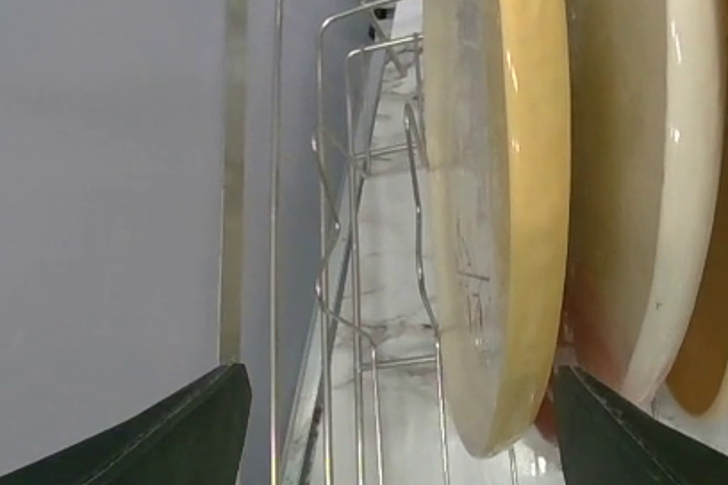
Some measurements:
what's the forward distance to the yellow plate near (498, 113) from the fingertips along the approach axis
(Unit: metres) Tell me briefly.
Around 0.05 m forward.
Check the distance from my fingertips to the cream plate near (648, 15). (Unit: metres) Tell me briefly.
Looks like 0.09 m.
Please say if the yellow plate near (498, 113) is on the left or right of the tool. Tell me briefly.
Confirmed: right.
